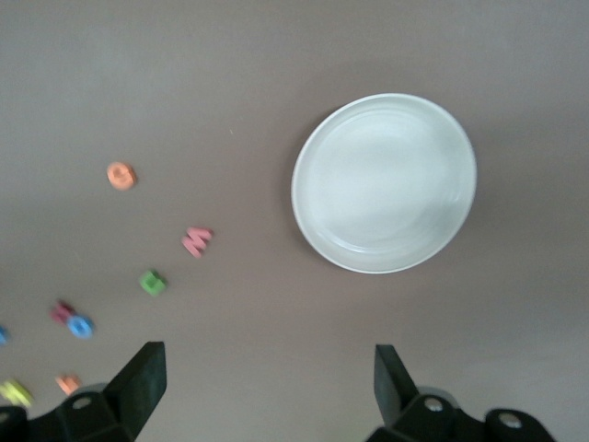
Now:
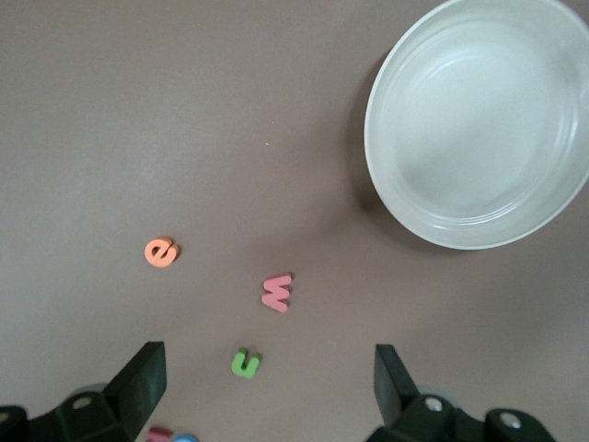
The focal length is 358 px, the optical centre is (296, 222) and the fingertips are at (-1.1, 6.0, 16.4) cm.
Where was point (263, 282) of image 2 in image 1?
[187, 228]
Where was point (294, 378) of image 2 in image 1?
[185, 308]
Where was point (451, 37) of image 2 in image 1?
[386, 115]
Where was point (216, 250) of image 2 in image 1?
[163, 192]
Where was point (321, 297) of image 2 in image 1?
[228, 258]
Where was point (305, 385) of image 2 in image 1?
[192, 316]
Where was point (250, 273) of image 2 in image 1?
[182, 218]
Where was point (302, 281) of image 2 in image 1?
[219, 240]
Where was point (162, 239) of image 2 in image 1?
[125, 167]
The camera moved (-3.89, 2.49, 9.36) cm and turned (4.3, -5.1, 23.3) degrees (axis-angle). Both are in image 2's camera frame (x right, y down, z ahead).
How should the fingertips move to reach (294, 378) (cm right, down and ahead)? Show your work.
Same point in image 1: (185, 308)
Lens distortion: small
With the camera's turn undone = (185, 308) rotated by (-4.3, 5.1, -23.3) degrees = (264, 366)
Parallax in x = 264 - 294 = -30 px
Pixels from centre = 264 - 296 = -32 px
Depth = (focal length · move right - pixels from centre · move ahead) / parallax = (358 · (-3.89) - (-32) · 9.36) / (-30) = (-1392.62 - (-299.52)) / (-30) = -1093.1 / (-30) = 36.4 cm
Right of the camera ≈ -0.3 cm
Down from the camera ≈ 16.0 cm
From the fingertips = (right, down, depth) - fingertips = (-0.3, 16.0, 36.4) - (-1.1, 6.0, 16.4) = (0.8, 10.0, 20.0) cm
Between the fingers? no
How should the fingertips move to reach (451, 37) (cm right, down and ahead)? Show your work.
Same point in image 1: (386, 115)
Lens distortion: small
With the camera's turn undone = (386, 115) rotated by (-4.3, 5.1, -23.3) degrees = (373, 108)
Parallax in x = 373 - 451 = -78 px
Pixels from centre = 373 - 296 = 77 px
Depth = (focal length · move right - pixels from centre · move ahead) / parallax = (358 · (-3.89) - 77 · 9.36) / (-78) = (-1392.62 - 720.72) / (-78) = -2113.34 / (-78) = 27.1 cm
Right of the camera ≈ 11.9 cm
Down from the camera ≈ -14.2 cm
From the fingertips = (right, down, depth) - fingertips = (11.9, -14.2, 27.1) - (-1.1, 6.0, 16.4) = (13.0, -20.2, 10.7) cm
Between the fingers? no
